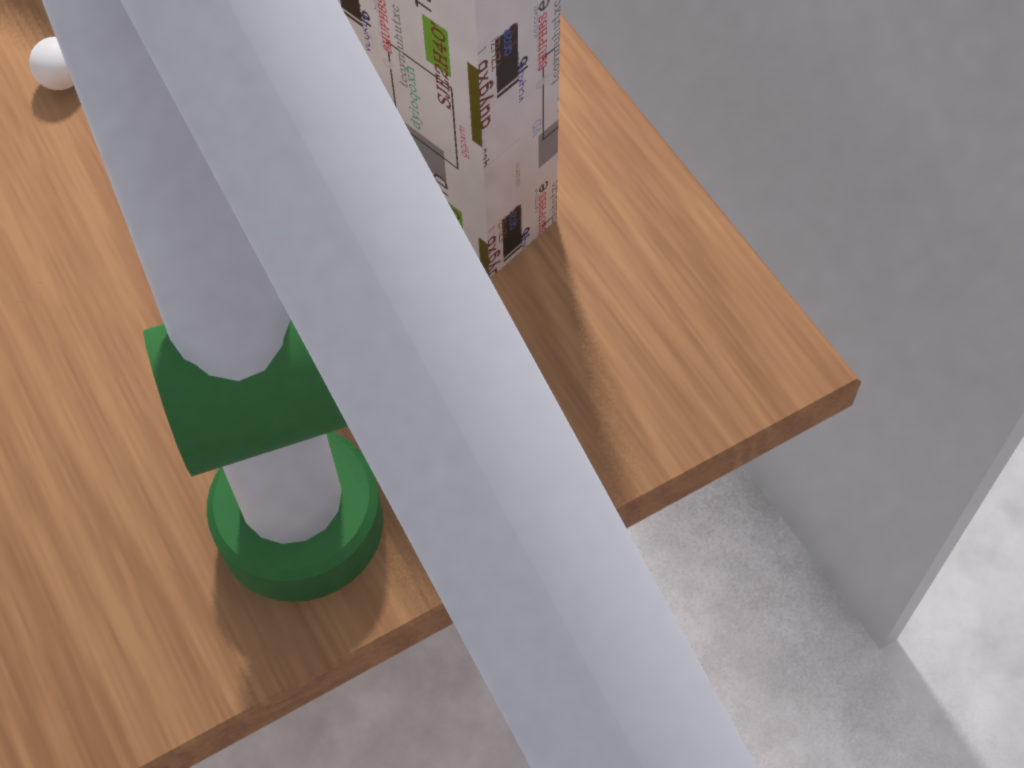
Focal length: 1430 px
Range to pixel column 295, row 586 (centimetres)? Return JSON.
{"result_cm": 68.4}
What's the z-distance of pixel column 632, row 532 from the camera (centimetres)? Return JSON.
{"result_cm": 141.5}
Depth to pixel column 181, row 524, please. Give it in centimetres. Return JSON.
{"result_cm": 72.7}
farther from camera: pixel column 57, row 19 or pixel column 456, row 393? Return JSON.
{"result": "pixel column 57, row 19"}
is the camera less than 200 centimetres away from pixel column 582, row 16
Return JSON.
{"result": true}
